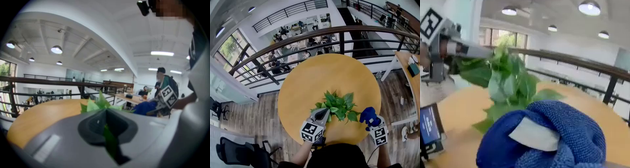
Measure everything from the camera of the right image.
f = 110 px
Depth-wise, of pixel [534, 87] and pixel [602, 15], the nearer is pixel [534, 87].
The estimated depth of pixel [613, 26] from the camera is 3.97 m.
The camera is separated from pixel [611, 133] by 0.33 m.
